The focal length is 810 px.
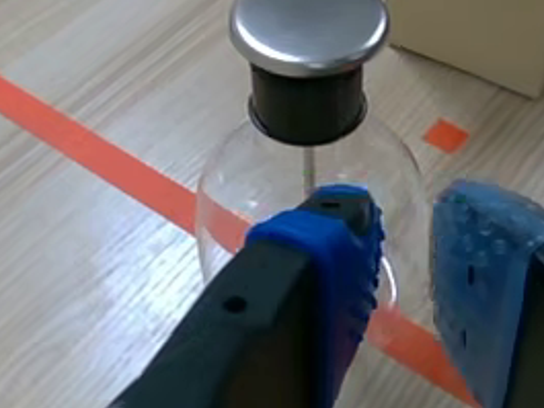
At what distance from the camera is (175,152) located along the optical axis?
0.427 meters

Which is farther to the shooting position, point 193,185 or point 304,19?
point 193,185

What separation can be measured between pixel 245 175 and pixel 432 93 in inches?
7.26

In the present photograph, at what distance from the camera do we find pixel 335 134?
268 millimetres

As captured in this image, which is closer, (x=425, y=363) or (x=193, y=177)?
(x=425, y=363)

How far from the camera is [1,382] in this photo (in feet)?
1.153

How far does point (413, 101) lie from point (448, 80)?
1.04 inches

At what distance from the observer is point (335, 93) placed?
0.255 m

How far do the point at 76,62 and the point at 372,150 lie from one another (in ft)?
0.819

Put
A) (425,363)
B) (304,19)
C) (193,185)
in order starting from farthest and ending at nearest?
1. (193,185)
2. (425,363)
3. (304,19)

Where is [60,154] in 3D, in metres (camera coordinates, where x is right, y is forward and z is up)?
(-0.110, 0.433, 0.026)

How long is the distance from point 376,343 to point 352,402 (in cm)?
2.9

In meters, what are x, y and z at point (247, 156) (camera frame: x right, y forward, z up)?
(-0.008, 0.291, 0.017)

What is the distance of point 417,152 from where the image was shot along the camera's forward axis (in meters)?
0.413

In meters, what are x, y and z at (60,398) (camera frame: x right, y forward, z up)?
(-0.087, 0.344, -0.081)

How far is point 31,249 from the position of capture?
39.5 centimetres

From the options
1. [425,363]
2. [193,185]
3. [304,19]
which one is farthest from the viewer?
[193,185]

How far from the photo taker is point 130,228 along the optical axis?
398 millimetres

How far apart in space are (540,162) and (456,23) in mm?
89

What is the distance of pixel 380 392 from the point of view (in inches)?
13.08

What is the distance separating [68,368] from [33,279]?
52 millimetres

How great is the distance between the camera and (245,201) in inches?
11.46

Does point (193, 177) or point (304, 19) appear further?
point (193, 177)
